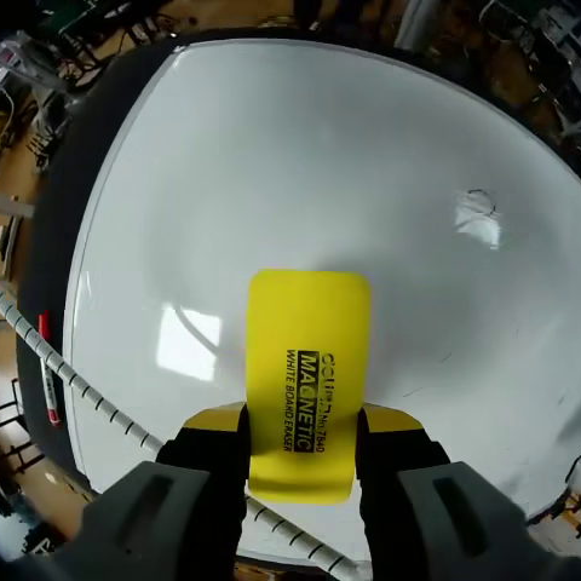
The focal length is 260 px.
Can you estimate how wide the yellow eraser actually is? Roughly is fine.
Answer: 4 cm
